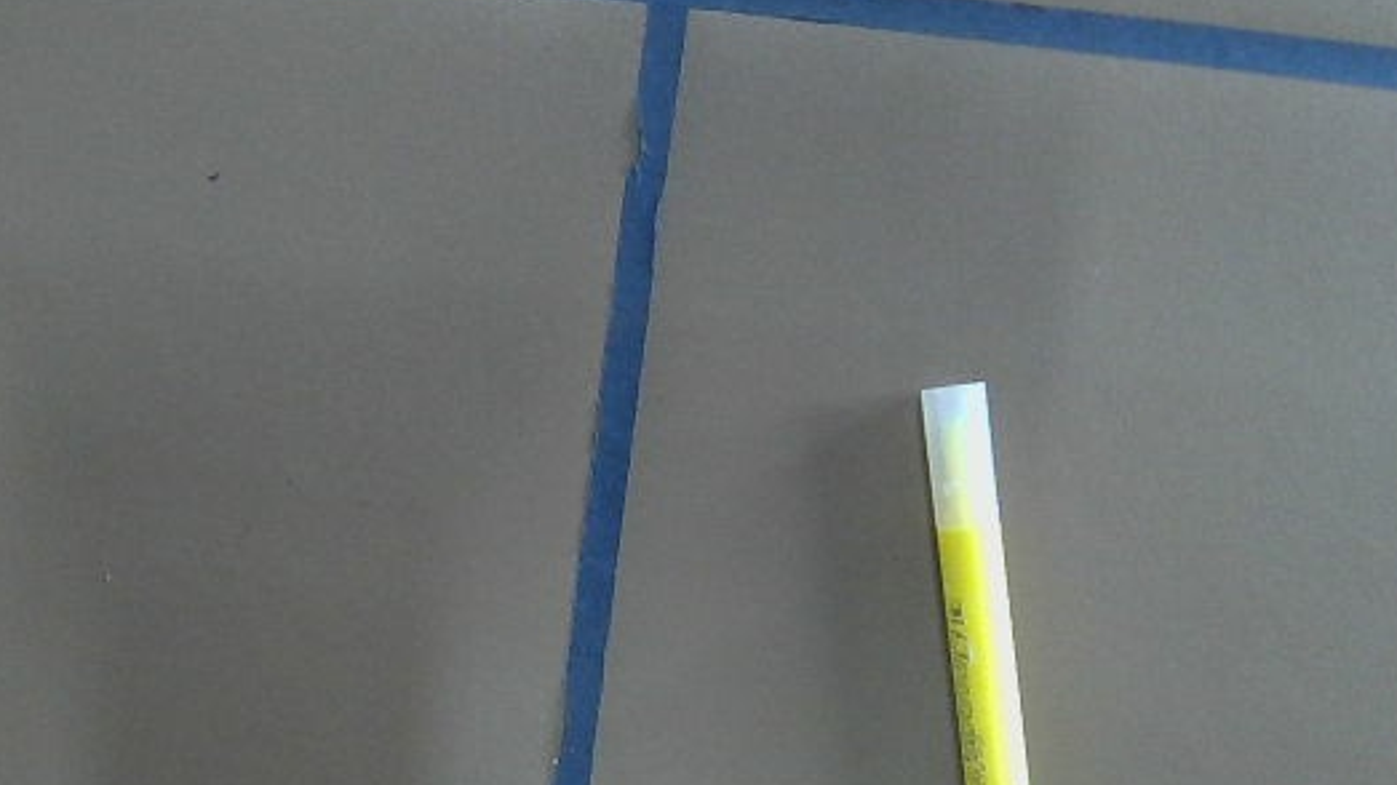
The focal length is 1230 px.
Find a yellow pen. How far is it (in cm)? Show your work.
Location: (960, 425)
Edge pixels: (948, 649), (1012, 642)
Size in pixels = sqrt((1012 - 948)**2 + (649 - 642)**2) = 64 px
Physical size ~ 1.6 cm
Distance = focal length * physical size / size in pixels = 1230 * 1.6 / 64 = 30.8 cm
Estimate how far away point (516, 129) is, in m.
0.312
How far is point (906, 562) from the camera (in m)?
0.318
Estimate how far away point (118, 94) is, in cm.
31.4
